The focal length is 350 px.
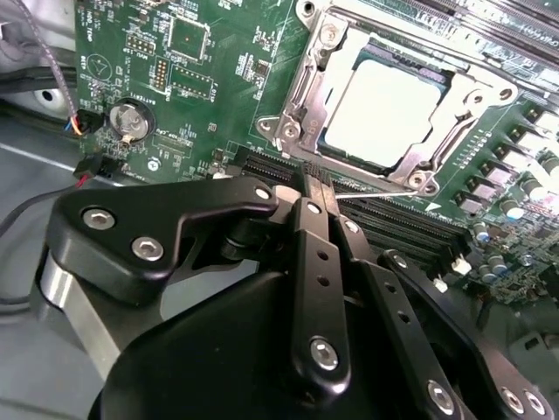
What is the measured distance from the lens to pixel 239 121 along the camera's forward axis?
0.174 meters

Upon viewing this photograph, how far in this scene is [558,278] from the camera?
20.3 cm

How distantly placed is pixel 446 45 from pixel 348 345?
0.129 metres

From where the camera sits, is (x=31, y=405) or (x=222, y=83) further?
(x=222, y=83)

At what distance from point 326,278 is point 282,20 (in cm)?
11.1

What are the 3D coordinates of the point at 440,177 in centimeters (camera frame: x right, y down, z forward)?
(8.5, -1.6, 18.0)

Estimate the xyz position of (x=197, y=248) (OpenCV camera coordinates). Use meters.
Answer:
(-0.024, 0.012, 0.101)

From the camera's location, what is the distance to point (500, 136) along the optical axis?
162mm

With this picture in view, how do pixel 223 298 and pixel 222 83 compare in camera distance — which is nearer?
pixel 223 298

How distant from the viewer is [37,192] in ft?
0.593

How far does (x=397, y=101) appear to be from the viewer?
0.150 metres

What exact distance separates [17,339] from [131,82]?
12.0 cm

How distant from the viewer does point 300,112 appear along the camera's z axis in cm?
16.3

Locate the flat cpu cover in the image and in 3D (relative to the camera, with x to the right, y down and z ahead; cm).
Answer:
(383, 112), at (4.7, -4.3, 15.4)

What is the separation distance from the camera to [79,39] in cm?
15.8

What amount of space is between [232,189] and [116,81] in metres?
0.105

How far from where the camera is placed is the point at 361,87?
0.149m

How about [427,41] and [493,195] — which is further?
[493,195]
